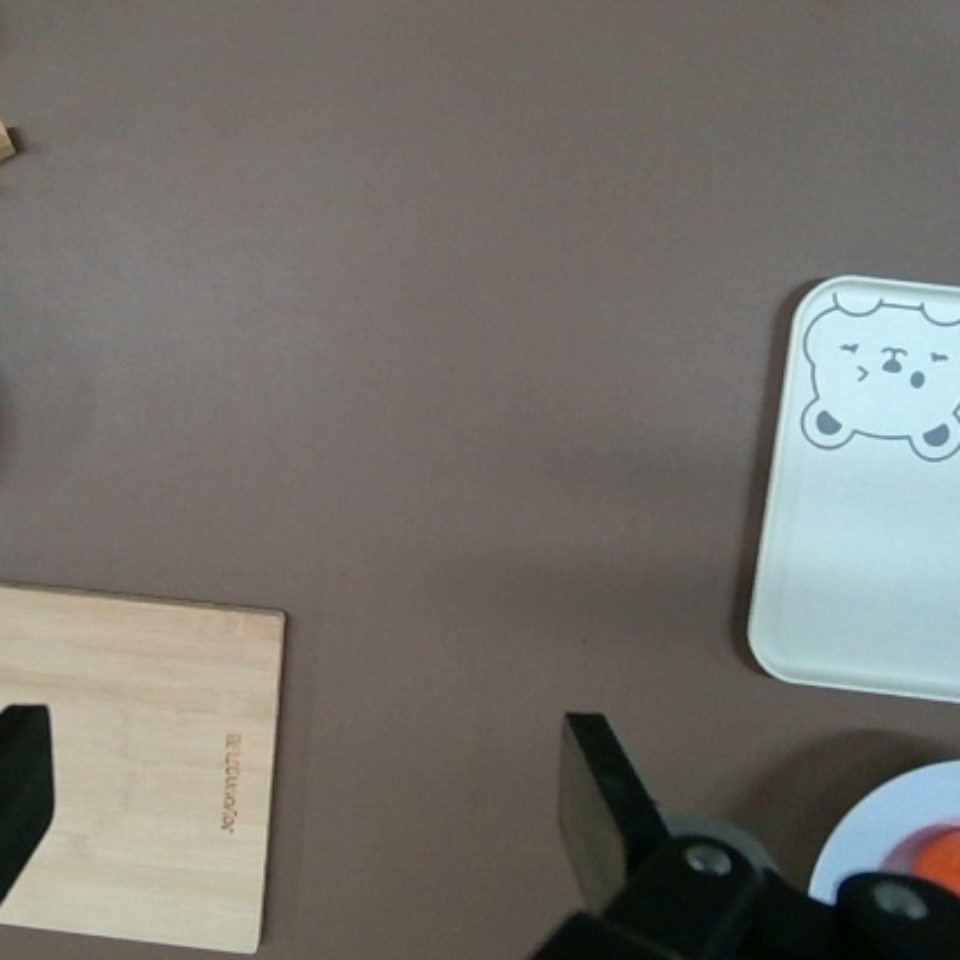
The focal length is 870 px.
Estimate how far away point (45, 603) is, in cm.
58.6
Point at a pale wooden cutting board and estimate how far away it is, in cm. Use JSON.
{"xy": [159, 690], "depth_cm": 58.4}
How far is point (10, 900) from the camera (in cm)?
60.1
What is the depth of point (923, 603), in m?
0.564
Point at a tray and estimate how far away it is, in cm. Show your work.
Position in the image: (914, 559)
Endpoints: (905, 694), (950, 288)
Apparent size = √((950 − 905)² + (694 − 288)²) = 408 px
Real size ≈ 26.8 cm
Depth = focal length × real size / apparent size = 870 × 26.8 / 408 = 57.1 cm
